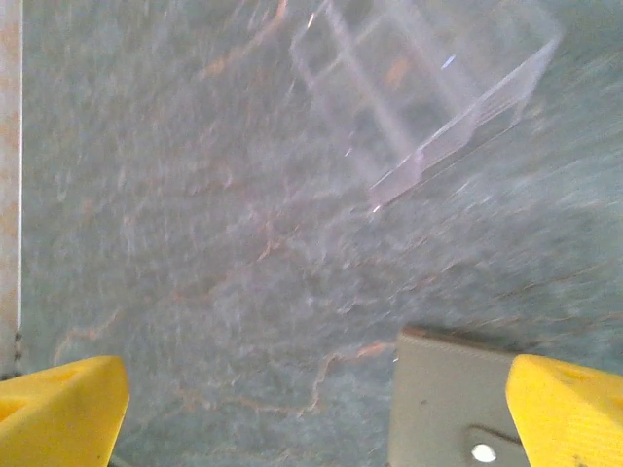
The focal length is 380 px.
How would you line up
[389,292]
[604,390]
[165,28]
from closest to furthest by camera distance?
[604,390]
[389,292]
[165,28]

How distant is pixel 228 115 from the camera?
1.033 feet

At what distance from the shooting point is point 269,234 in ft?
0.964

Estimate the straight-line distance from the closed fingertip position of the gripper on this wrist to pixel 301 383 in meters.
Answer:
0.202

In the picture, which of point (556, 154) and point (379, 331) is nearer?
point (556, 154)

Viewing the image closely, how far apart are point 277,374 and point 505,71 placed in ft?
0.827

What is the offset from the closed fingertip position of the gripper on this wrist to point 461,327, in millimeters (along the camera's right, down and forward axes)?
(84, 21, 126)

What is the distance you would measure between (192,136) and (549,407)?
328mm

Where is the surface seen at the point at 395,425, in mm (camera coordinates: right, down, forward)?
(50, 121, 234)

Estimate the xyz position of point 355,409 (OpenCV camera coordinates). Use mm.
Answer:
(27, 121, 256)

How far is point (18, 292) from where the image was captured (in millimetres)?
541

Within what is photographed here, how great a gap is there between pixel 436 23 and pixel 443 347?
190 mm

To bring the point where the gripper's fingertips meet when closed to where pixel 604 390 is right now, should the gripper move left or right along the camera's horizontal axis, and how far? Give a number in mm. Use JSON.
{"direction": "right", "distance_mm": 54}

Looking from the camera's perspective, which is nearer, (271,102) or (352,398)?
(352,398)

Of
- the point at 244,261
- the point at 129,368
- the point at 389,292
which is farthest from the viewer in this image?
the point at 129,368

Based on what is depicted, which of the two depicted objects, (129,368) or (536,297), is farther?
(129,368)

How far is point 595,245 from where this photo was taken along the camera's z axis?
18.5 centimetres

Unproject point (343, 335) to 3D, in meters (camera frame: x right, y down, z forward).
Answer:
(0.019, 0.072, 0.260)

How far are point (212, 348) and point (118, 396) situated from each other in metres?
0.250

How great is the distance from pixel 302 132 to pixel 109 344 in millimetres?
323

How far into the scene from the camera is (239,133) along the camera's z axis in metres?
0.308

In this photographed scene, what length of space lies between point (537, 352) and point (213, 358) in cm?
24.7

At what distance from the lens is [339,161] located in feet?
0.855

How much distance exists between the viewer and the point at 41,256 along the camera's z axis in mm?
499

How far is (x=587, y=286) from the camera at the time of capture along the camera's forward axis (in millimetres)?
187

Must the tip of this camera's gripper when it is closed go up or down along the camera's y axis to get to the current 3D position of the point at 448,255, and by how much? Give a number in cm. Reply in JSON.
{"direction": "up", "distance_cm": 2.1}

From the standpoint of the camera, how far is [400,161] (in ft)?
0.779
